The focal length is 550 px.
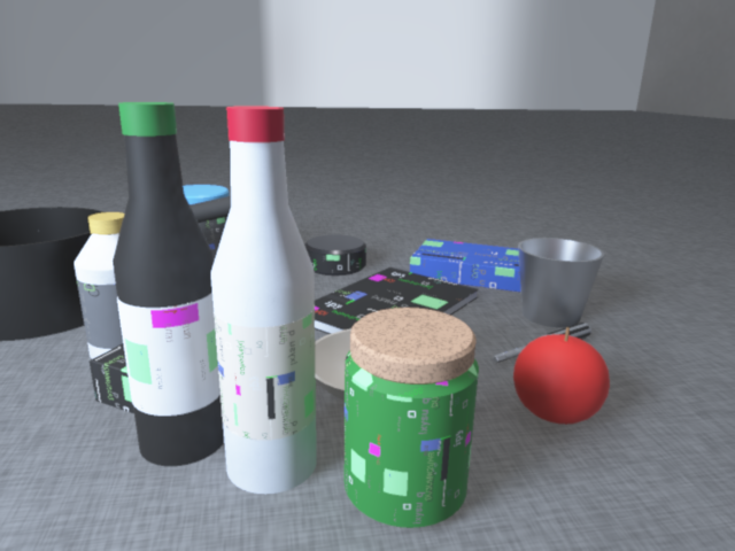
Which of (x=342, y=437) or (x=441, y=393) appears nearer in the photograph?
(x=441, y=393)

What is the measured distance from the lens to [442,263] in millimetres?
708

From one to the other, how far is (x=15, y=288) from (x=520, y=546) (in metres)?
0.489

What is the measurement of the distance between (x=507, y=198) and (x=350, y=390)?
101.0 centimetres

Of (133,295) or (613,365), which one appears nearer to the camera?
(133,295)

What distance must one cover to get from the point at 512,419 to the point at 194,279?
10.25 inches

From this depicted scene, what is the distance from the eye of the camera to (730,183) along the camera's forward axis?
1484 mm

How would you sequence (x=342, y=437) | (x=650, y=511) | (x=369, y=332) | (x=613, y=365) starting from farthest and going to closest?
(x=613, y=365) > (x=342, y=437) > (x=650, y=511) > (x=369, y=332)

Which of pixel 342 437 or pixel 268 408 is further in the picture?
pixel 342 437

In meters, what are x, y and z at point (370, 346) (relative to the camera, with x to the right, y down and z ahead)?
(0.002, 0.038, 0.298)

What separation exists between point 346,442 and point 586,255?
399 millimetres

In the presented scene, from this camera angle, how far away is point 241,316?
1.008 feet

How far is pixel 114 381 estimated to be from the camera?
16.64 inches

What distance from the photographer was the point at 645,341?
56.3 cm

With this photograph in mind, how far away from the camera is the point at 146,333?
337 mm

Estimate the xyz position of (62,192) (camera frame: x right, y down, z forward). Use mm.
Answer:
(-664, -181, 1203)

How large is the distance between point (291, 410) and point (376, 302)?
0.294 meters

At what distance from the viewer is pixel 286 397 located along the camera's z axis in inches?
12.93

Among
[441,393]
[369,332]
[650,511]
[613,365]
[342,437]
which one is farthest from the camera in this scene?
[613,365]

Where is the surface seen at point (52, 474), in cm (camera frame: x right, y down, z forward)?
(-20.5, 13.0, 36.0)

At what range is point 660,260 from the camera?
82.4 centimetres

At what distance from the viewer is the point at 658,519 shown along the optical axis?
33.3cm

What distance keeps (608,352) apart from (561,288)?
0.253ft
